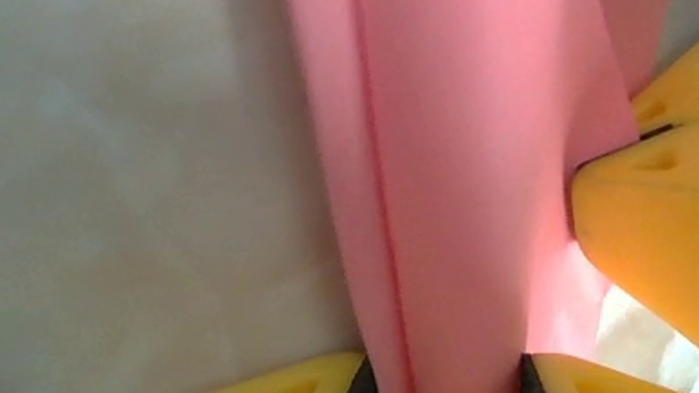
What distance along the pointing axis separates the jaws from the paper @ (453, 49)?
Approximately 0.4 in

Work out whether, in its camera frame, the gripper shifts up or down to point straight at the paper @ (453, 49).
Up

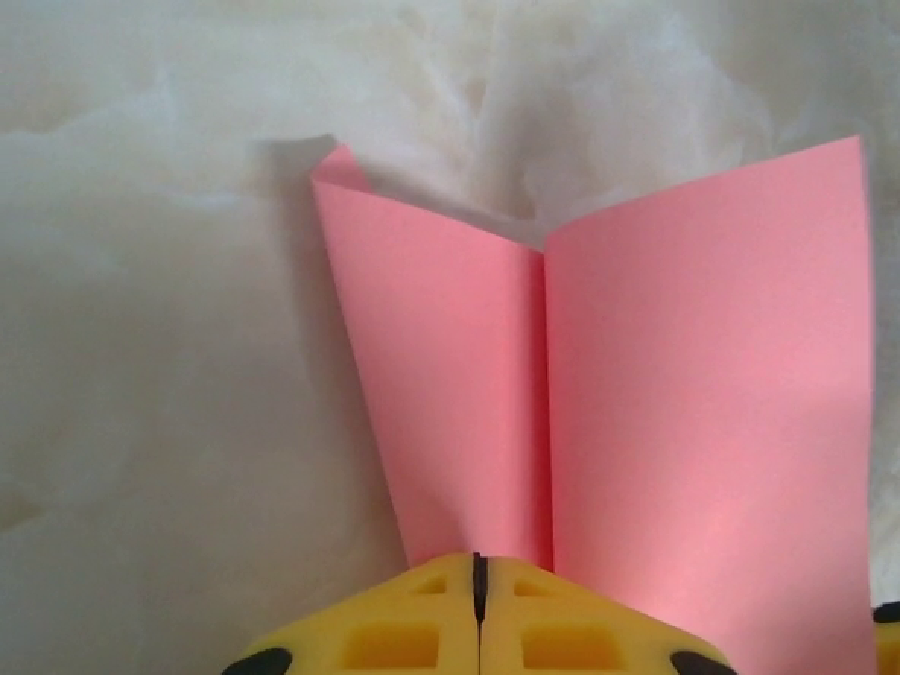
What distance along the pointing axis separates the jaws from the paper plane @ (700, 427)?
Approximately 0.3 in

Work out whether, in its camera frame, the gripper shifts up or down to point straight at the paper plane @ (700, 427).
Up

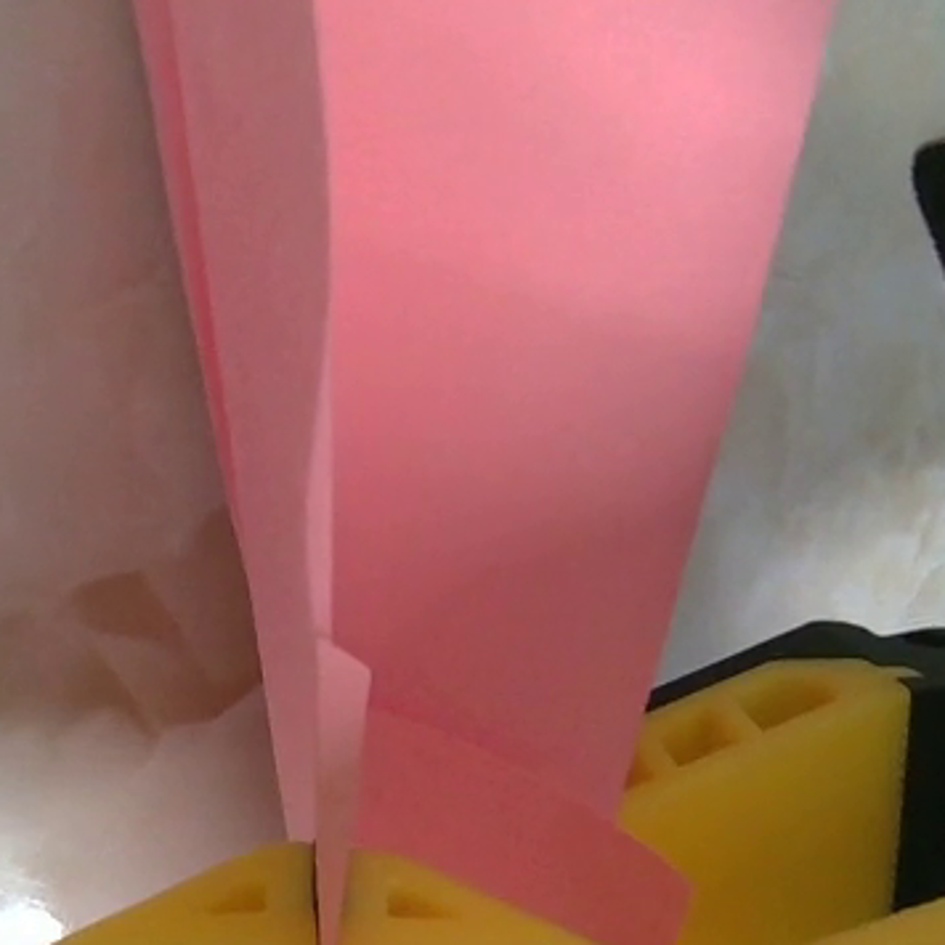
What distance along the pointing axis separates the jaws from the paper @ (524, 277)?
Approximately 3.1 in

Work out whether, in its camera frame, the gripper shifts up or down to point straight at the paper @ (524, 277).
Up

